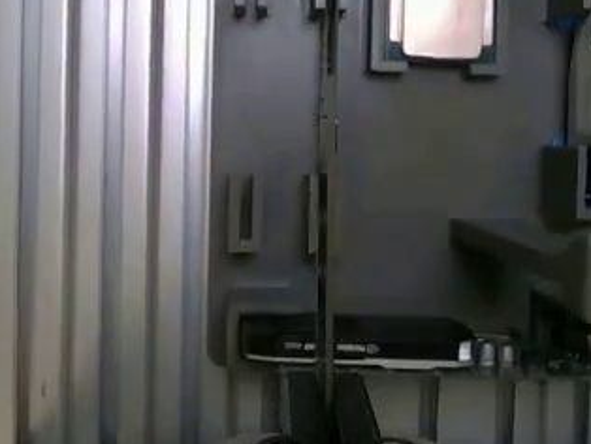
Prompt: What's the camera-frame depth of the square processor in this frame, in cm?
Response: Around 34.1 centimetres

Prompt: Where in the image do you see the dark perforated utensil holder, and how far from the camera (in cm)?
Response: No dark perforated utensil holder in view

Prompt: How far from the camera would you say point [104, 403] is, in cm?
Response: Around 36.5 centimetres

